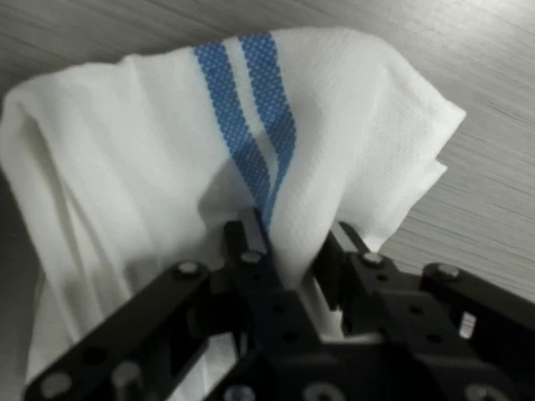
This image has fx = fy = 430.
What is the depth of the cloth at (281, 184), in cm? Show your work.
Real size ≈ 15.2 cm
Edge pixels: (26, 223), (437, 161)
Size in pixels = √((437 − 26)² + (223 − 161)²) = 416 px
Distance from the camera = focal length × real size ÷ size in pixels = 430 × 15.2 ÷ 416 = 15.7 cm
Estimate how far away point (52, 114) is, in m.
0.135
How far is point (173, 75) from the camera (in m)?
0.140
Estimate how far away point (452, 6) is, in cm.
15.2
